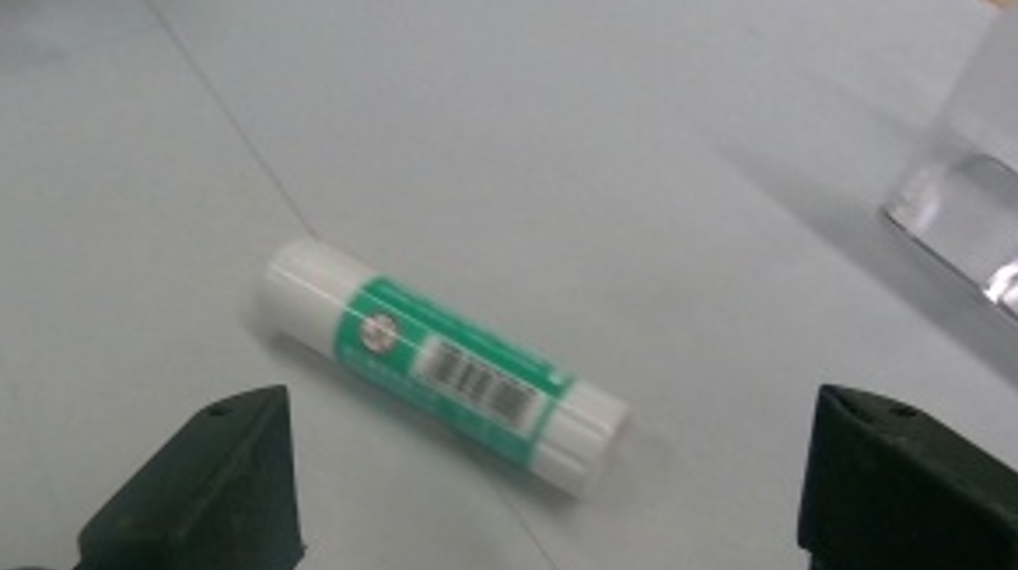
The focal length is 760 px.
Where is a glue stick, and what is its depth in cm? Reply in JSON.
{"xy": [512, 400], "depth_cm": 17.2}
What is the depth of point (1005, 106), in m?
0.20
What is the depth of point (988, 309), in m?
0.22
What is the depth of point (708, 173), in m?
0.25
